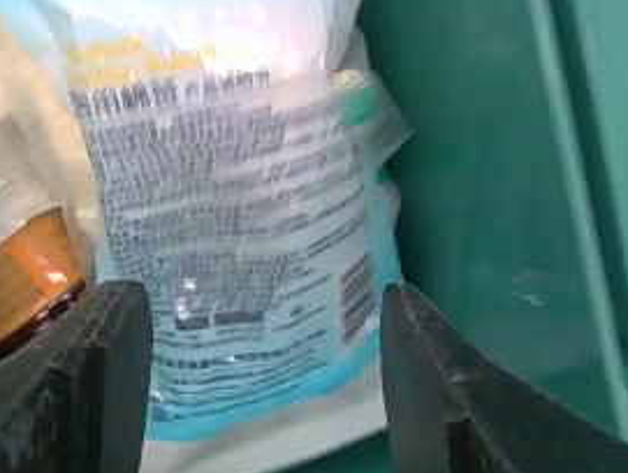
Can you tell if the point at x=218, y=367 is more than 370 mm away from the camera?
no

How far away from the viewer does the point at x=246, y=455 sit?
253 mm

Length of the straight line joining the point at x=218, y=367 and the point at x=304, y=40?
78 mm

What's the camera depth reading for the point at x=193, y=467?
252 mm

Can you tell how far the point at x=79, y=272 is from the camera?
231 mm

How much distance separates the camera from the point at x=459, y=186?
224 mm

